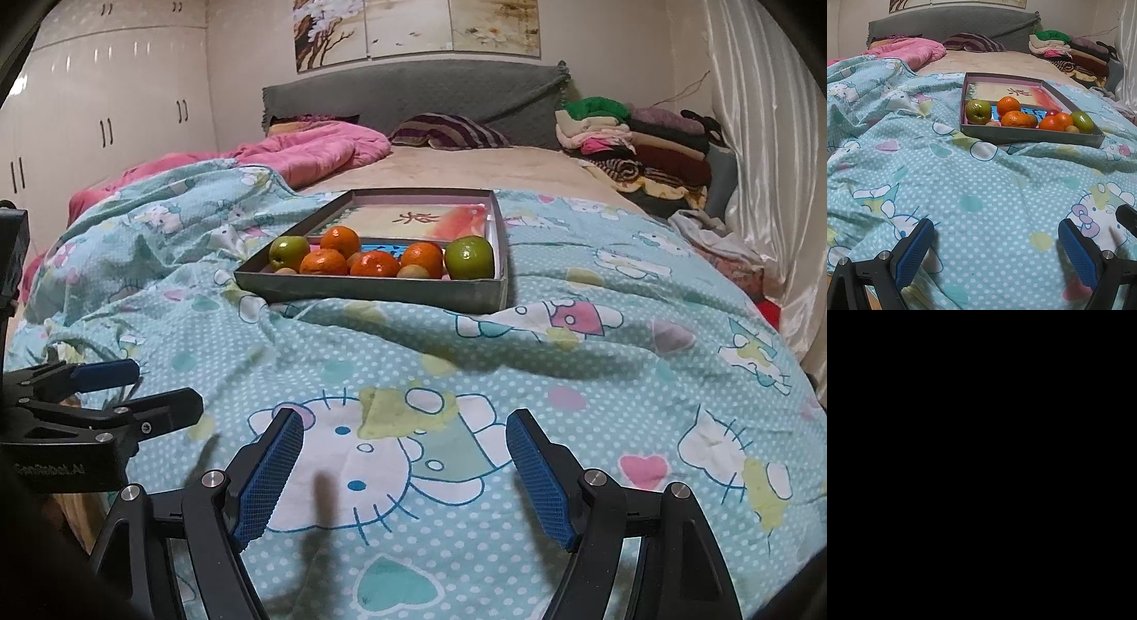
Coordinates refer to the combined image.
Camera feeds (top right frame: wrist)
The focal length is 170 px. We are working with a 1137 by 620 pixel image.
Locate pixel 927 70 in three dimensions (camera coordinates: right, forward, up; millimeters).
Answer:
(-229, 593, 350)

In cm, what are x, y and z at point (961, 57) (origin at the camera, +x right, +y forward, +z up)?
(-14.1, 92.3, 62.6)

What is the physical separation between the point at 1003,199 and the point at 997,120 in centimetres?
15.7

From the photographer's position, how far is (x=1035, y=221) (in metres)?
0.132

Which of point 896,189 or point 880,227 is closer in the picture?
point 880,227

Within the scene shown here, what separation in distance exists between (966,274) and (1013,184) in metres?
0.100

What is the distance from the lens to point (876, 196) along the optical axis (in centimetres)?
14.6

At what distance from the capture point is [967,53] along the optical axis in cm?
115.8

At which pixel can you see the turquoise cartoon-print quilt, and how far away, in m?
(951, 180), 0.152 m

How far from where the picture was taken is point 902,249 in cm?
7.1

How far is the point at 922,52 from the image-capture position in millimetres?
698

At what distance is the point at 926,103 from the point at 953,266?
0.863 ft

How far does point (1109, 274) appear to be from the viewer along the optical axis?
41 millimetres

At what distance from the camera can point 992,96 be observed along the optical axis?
328 mm

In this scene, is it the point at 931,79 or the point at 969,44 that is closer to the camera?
the point at 931,79

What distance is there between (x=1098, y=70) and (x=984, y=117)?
1.899m

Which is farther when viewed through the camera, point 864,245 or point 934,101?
point 934,101

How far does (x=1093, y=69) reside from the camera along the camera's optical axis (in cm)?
133.3

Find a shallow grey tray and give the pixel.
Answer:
(1026, 137)
